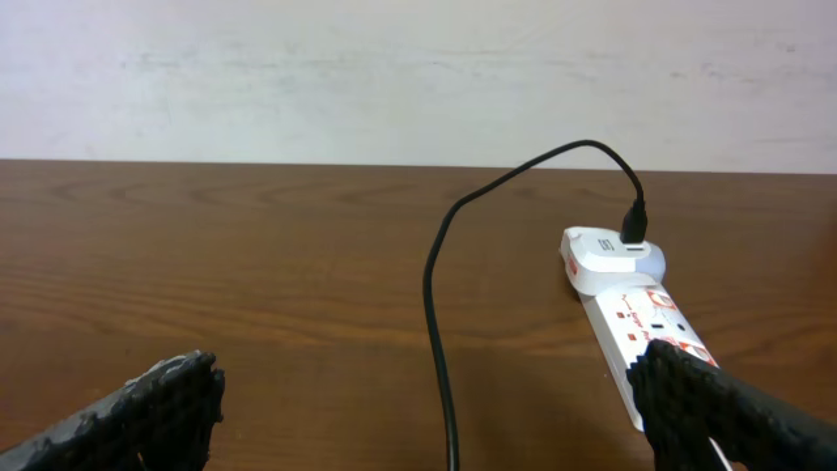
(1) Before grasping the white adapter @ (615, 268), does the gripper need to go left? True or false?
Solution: false
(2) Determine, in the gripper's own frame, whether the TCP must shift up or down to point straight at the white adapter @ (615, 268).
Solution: Move the gripper down.
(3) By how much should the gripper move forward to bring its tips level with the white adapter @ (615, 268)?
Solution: Roughly 219 mm ahead of the tips.
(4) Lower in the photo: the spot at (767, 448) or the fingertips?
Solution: The spot at (767, 448) is lower in the photo.
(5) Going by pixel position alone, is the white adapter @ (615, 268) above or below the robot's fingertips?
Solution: In the picture, the white adapter @ (615, 268) is above the robot's fingertips.
